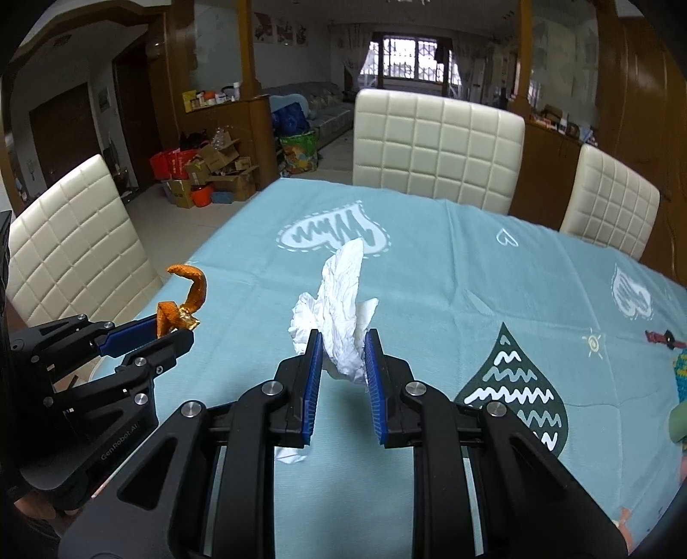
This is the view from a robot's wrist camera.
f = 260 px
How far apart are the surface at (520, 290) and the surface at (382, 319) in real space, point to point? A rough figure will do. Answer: 205 mm
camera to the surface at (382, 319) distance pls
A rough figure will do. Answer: 284 mm
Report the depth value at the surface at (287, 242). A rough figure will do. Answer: 387 mm
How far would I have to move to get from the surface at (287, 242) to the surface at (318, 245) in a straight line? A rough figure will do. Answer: 49 mm
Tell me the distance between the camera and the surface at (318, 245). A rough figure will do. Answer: 380 mm
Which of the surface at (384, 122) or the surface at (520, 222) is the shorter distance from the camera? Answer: the surface at (520, 222)
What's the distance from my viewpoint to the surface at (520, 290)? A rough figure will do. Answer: 307 mm
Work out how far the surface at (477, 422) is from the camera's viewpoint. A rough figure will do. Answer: 66 mm
